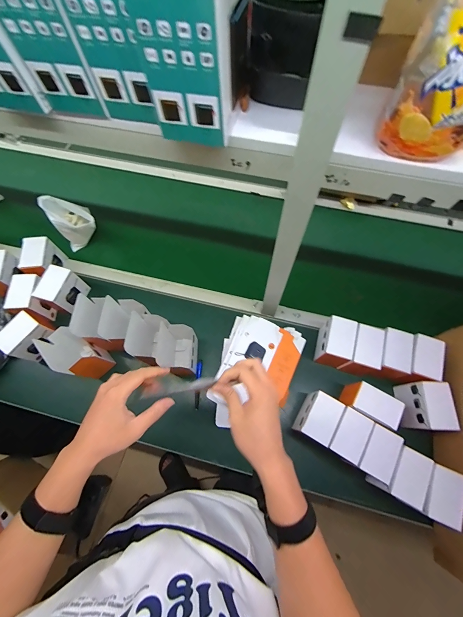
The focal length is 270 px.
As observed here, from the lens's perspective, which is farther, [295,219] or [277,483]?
[295,219]

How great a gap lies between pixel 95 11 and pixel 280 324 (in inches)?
25.89

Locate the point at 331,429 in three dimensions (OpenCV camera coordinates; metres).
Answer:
(0.211, 0.256, 0.576)

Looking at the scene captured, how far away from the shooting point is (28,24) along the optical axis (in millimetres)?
292

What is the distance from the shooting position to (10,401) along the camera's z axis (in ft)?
2.437

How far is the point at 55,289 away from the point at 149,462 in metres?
0.932

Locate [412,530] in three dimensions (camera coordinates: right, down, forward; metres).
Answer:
(0.783, 0.961, 1.175)

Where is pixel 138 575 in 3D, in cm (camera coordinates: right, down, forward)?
(-9.9, 28.4, 29.0)

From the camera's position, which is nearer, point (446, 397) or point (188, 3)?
point (188, 3)

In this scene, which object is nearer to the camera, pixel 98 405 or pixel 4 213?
pixel 98 405

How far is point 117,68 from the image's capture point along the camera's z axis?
314 mm

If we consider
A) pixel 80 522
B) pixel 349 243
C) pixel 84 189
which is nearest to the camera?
pixel 80 522

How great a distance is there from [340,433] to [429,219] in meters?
0.752

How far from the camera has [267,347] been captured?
68.5 centimetres

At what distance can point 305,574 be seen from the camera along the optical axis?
343 mm

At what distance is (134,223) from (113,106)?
653 millimetres

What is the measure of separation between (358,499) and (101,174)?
1303 millimetres

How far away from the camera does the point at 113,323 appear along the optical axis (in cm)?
64.3

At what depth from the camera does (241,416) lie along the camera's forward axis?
357 mm

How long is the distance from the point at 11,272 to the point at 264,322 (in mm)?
716

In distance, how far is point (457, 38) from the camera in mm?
228

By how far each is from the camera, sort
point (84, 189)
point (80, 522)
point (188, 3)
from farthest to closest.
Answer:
point (84, 189) > point (80, 522) > point (188, 3)

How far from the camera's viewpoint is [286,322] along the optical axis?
768mm
